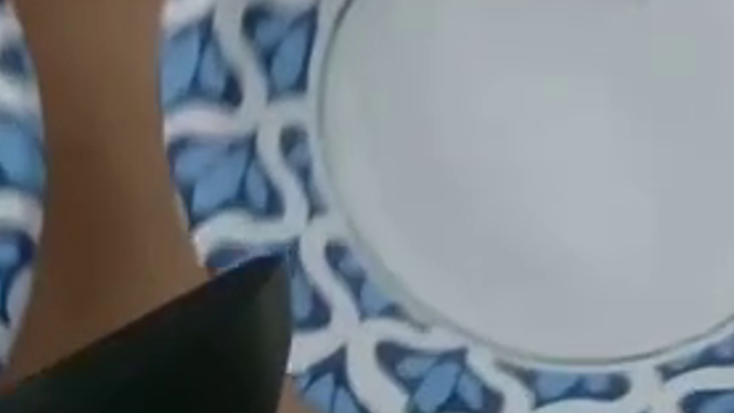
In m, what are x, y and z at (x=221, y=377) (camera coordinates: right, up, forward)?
(-0.014, -0.017, 0.090)

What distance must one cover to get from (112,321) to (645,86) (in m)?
0.15

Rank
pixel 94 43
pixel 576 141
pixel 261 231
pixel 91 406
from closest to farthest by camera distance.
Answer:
pixel 91 406
pixel 261 231
pixel 576 141
pixel 94 43

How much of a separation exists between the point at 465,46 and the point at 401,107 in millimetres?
23

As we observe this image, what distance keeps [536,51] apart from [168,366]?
0.16 metres

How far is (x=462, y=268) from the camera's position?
0.22 m

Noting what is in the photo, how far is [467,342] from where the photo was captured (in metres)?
0.20

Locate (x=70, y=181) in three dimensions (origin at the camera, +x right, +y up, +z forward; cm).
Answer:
(-7.7, 0.7, 24.0)

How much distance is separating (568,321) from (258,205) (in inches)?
3.20

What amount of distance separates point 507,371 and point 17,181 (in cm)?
11.4

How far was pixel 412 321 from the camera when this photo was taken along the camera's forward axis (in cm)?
20.4

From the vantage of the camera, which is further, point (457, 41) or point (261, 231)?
point (457, 41)

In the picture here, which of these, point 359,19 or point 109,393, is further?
point 359,19

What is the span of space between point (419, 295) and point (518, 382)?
3.9cm

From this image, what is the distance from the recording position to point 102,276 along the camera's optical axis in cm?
23.4

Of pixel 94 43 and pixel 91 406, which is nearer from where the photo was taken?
pixel 91 406

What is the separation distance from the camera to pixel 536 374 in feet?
0.64

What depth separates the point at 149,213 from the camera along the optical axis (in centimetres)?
23.5

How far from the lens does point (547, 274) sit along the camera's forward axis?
215 millimetres

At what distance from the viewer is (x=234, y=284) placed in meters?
0.10

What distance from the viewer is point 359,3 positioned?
0.739 feet

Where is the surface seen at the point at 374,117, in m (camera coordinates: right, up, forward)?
(0.003, 0.023, 0.224)

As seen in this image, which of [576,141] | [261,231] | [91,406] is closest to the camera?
[91,406]
